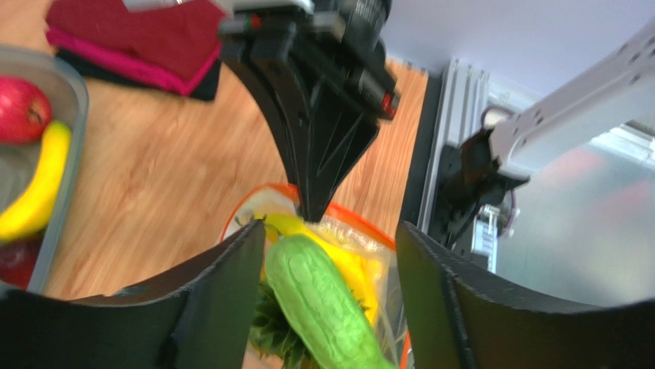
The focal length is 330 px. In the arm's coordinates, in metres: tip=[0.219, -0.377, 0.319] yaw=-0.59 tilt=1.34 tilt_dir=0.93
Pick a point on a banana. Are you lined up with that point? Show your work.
Banana: at (26, 216)
Where the gripper would land, going straight down: (306, 267)
Offset right in the image ≈ -0.283 m
Offset up in the image ≈ 0.079 m
Image right, in the arm's axes = (cos(yaw), sin(yaw)) = (cos(-0.59), sin(-0.59)) = (0.831, -0.556)
Image up, in the arm's axes = (-sin(yaw), cos(yaw)) = (0.556, 0.831)
Move = offset right × image right + offset up × image up = -0.283 × (0.831, -0.556) + 0.079 × (0.556, 0.831) = (-0.191, 0.223) m
New position = tip + move = (0.219, -0.377) + (-0.191, 0.223) = (0.028, -0.154) m
Distance to move = √((-0.191)² + 0.223²) = 0.294 m
Lined up (within 0.02 m)? 0.294 ≥ 0.02, so no
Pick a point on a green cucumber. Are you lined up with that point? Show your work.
Green cucumber: at (321, 309)
Where the gripper would land, going straight down: (306, 267)
Offset right in the image ≈ 0.011 m
Offset up in the image ≈ -0.025 m
Image right, in the arm's axes = (cos(yaw), sin(yaw)) = (cos(-0.59), sin(-0.59)) = (0.831, -0.556)
Image up, in the arm's axes = (-sin(yaw), cos(yaw)) = (0.556, 0.831)
Move = offset right × image right + offset up × image up = 0.011 × (0.831, -0.556) + (-0.025) × (0.556, 0.831) = (-0.005, -0.027) m
New position = tip + move = (0.219, -0.377) + (-0.005, -0.027) = (0.214, -0.404) m
Distance to move = √((-0.005)² + (-0.027)²) = 0.027 m
Lined up (within 0.02 m)? 0.027 ≥ 0.02, so no
